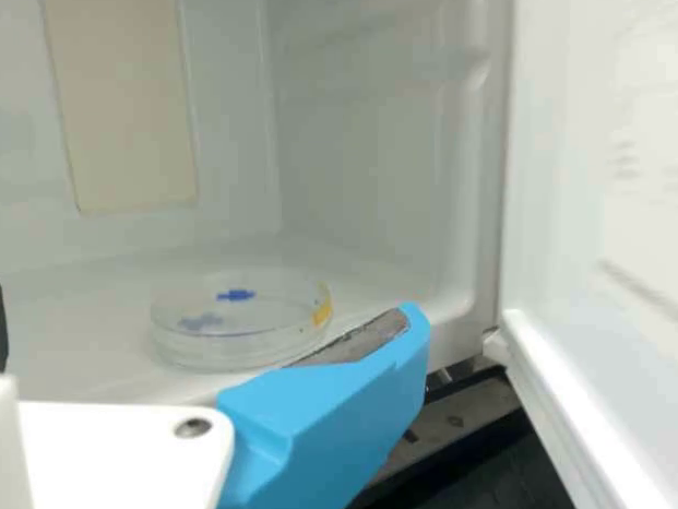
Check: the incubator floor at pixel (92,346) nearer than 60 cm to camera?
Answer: yes
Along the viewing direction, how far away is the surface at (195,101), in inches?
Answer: 18.0 in or so.
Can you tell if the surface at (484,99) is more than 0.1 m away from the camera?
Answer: yes
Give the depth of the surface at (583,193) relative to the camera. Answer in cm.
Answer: Depth: 17.4 cm.
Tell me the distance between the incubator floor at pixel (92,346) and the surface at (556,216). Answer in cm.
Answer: It comes to 24.2 cm.
